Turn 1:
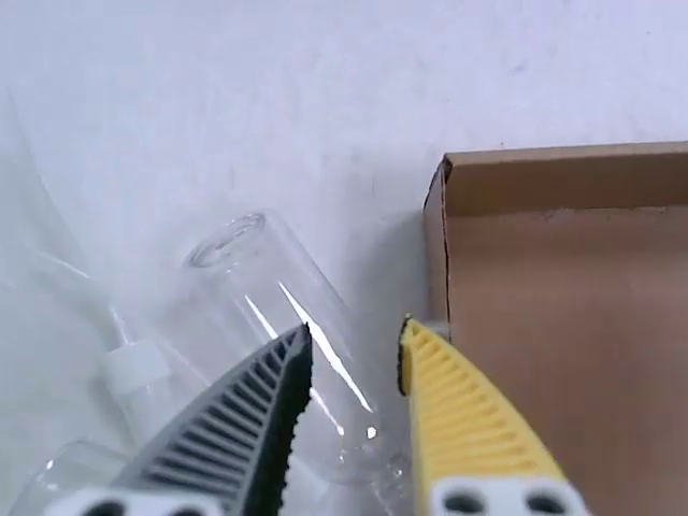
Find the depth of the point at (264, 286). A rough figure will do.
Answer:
8 in
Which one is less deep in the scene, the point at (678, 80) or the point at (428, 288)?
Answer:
the point at (428, 288)
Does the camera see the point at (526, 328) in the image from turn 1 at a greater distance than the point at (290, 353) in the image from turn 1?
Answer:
yes
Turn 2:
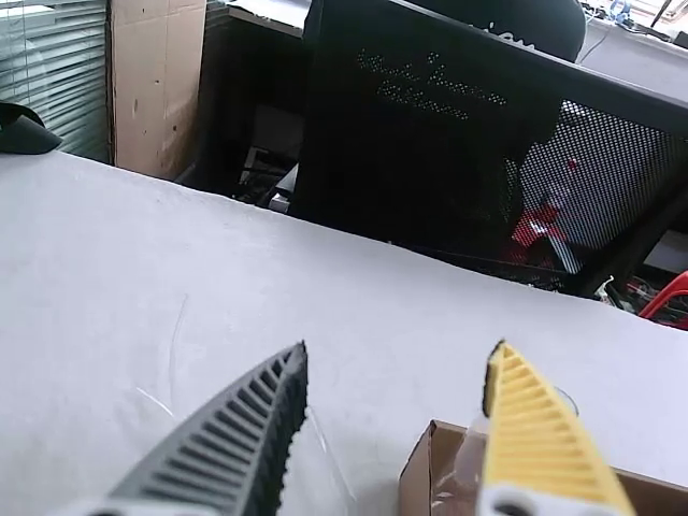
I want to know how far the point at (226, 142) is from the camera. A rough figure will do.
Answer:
82 in
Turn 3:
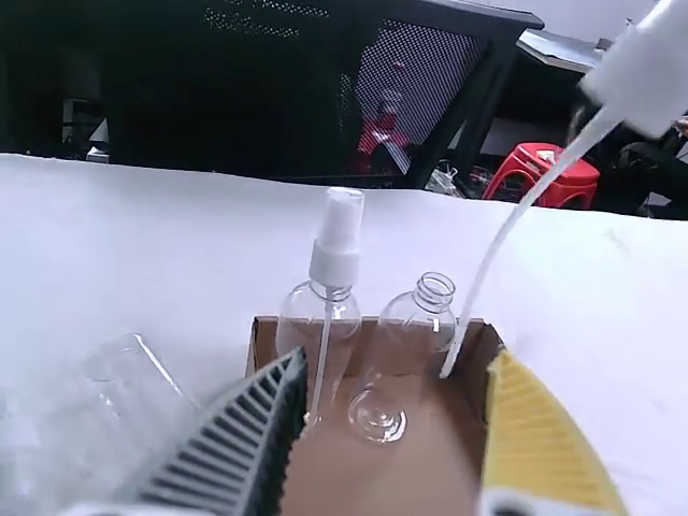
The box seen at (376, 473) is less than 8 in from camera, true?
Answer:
no
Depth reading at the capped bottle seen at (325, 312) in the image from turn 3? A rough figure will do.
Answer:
10 in
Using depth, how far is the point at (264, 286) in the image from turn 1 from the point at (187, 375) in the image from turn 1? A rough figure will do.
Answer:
2 in
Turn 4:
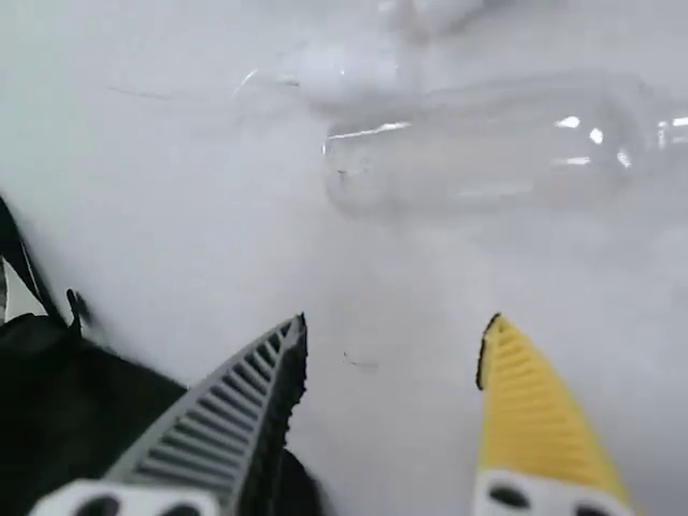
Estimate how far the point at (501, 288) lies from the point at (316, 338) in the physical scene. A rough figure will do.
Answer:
4 in
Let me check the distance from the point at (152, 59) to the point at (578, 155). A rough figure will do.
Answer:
8 in
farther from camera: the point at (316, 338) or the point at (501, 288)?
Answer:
the point at (316, 338)
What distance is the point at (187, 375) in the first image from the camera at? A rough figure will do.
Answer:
8 in
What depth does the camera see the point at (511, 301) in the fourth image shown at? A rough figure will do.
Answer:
8 in
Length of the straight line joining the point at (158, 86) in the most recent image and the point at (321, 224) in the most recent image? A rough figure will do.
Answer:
5 in
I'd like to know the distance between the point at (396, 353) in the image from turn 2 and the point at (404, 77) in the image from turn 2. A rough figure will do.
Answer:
13 in
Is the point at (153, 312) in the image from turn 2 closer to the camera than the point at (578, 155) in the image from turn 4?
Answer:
no
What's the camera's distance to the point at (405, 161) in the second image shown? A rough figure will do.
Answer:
25 in
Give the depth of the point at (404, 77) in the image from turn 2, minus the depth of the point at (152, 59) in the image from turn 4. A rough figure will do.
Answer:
12 in
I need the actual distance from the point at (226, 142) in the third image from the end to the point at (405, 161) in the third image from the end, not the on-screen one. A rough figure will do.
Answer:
63 in
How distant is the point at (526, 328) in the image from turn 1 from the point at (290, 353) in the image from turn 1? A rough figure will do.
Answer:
5 in
